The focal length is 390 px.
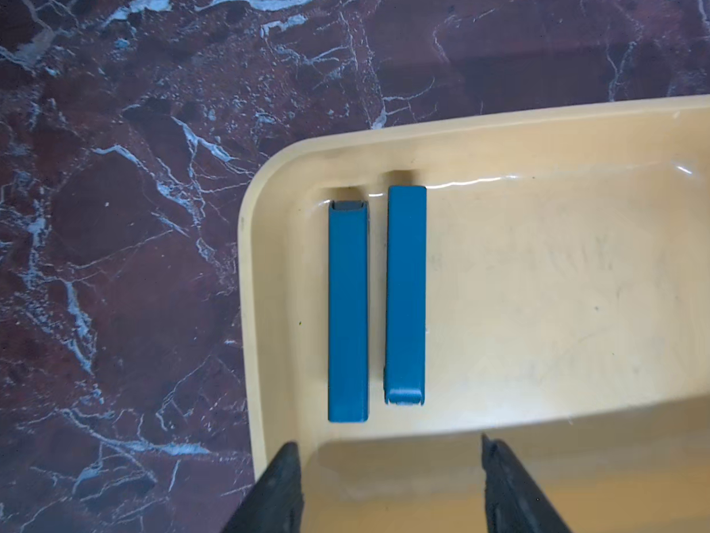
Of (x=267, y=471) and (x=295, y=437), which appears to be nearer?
(x=267, y=471)

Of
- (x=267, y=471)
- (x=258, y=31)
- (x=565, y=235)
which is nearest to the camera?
(x=267, y=471)

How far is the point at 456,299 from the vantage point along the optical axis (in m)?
0.288

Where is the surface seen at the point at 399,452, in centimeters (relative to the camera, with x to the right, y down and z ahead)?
(3.5, 12.8, 29.4)

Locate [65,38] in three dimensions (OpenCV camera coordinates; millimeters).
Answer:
(-228, -171, 320)

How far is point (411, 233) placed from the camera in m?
0.260

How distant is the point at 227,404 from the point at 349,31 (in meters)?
0.287

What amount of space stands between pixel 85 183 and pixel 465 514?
1.183 feet

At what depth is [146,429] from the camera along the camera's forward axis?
0.314 metres

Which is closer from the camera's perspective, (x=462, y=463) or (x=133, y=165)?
(x=462, y=463)

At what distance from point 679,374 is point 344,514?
0.267 m

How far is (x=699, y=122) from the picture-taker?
0.736ft

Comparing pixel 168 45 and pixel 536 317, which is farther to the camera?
pixel 168 45

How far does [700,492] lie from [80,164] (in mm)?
496

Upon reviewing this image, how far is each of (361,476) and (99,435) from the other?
197 mm

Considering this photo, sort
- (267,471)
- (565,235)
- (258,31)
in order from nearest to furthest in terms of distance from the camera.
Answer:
(267,471) → (565,235) → (258,31)

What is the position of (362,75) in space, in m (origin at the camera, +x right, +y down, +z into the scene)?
(0.007, -0.143, 0.300)

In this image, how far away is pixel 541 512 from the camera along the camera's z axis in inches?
2.73

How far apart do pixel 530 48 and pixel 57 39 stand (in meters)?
0.378

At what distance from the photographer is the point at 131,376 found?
1.033ft

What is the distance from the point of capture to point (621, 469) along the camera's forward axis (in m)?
0.274

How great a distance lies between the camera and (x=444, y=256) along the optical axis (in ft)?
0.949

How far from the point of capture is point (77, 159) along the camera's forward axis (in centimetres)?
31.9
